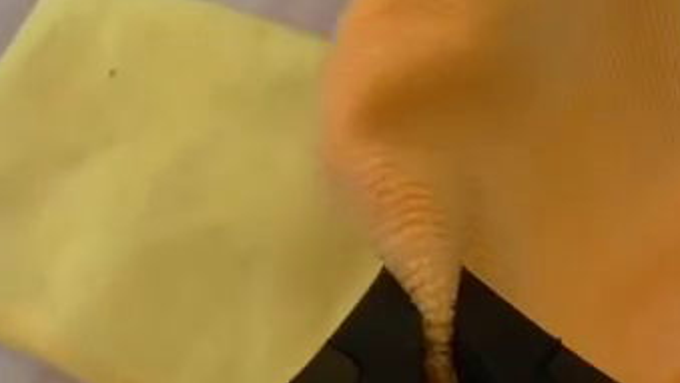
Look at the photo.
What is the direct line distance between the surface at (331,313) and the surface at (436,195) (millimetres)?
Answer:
They're about 121 millimetres apart.
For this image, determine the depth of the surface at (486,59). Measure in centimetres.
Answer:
11 centimetres, roughly.
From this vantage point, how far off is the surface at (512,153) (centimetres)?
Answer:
I'd say 12 centimetres.
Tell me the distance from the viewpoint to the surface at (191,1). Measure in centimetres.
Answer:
Maybe 27 centimetres.
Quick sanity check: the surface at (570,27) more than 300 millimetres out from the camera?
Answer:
no
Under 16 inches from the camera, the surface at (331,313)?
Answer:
yes
